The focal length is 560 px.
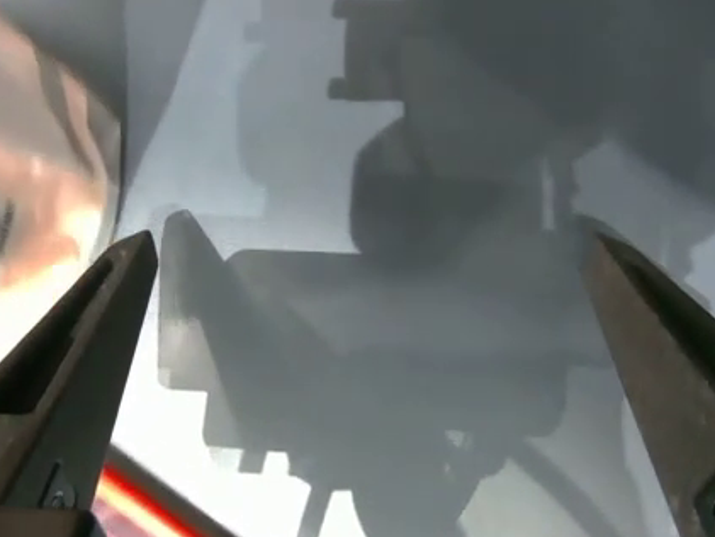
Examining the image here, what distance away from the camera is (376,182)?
0.437ft

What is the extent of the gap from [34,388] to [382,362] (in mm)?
77

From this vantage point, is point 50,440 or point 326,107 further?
point 326,107

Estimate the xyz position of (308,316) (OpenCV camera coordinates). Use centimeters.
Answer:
(-1.2, 1.2, 13.5)

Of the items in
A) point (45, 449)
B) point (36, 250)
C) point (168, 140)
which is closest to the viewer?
point (45, 449)

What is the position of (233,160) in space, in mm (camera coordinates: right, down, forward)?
(-31, -26, 134)

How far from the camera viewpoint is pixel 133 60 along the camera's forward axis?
5.27 inches

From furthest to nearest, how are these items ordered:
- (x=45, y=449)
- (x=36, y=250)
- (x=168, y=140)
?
(x=168, y=140)
(x=36, y=250)
(x=45, y=449)

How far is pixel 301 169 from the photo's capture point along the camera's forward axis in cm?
13.4

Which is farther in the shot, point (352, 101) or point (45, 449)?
point (352, 101)

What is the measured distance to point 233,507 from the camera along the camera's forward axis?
0.140 metres

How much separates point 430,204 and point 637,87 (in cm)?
5.4

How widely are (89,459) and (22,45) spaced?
0.091m

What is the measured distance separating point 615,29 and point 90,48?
0.412 feet

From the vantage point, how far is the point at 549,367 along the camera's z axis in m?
0.134

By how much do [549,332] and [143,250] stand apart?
0.312ft

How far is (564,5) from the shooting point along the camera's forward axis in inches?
5.14

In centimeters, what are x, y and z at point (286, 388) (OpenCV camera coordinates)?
(-1.8, 3.0, 13.6)

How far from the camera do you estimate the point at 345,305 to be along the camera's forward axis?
0.134m

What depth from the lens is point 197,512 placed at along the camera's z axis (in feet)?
0.462

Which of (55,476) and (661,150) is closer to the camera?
(55,476)

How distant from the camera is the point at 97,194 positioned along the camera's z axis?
0.416ft

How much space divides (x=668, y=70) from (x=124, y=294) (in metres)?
0.129
